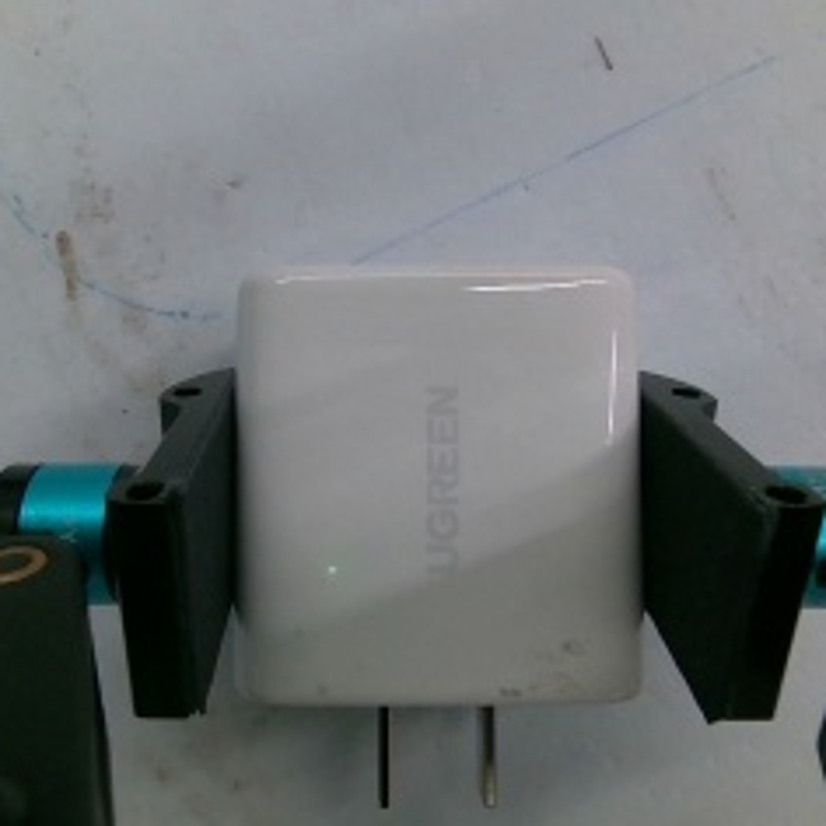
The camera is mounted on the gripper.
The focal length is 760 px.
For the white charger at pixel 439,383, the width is 4.1cm.
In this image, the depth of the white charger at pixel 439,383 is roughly 7.7cm.
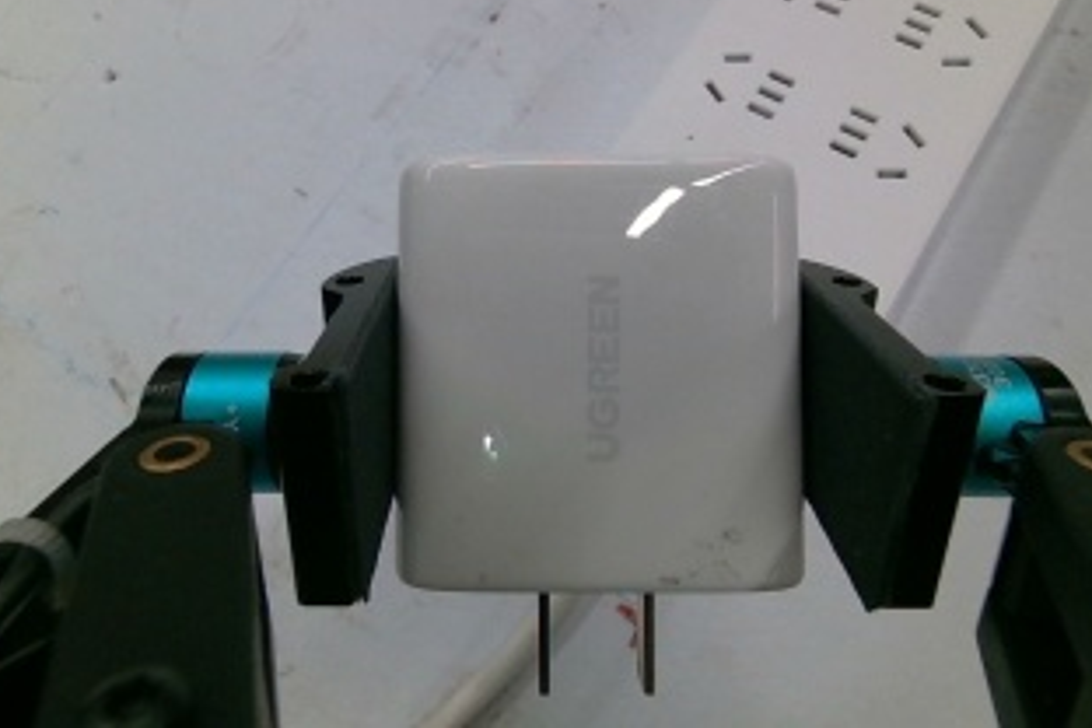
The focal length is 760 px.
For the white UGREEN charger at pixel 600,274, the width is 4.0cm.
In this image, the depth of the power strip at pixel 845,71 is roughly 21.8cm.
